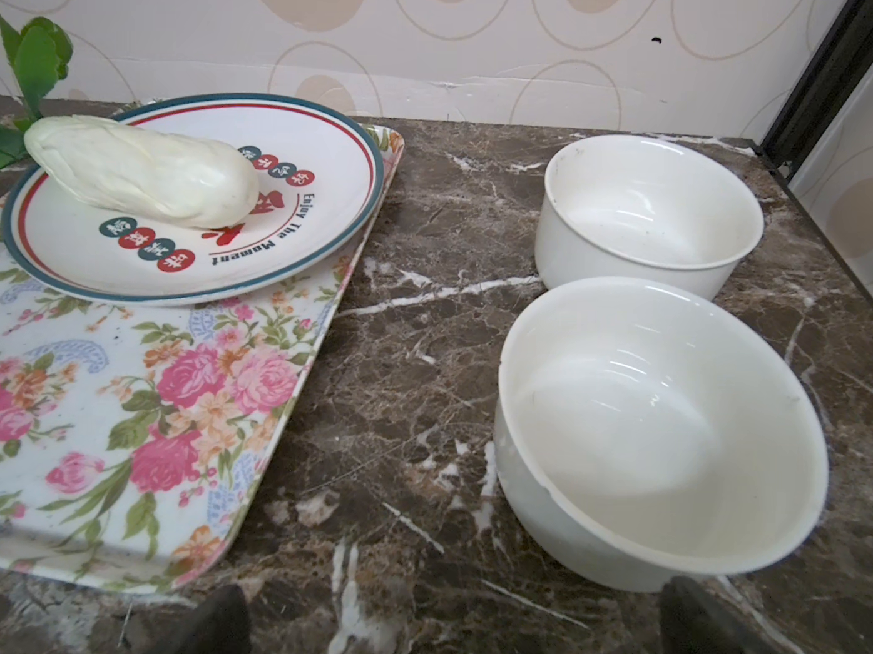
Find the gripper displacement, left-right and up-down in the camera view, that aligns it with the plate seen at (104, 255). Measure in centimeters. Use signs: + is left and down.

[+19.9, -3.3]

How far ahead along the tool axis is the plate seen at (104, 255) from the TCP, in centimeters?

17.3

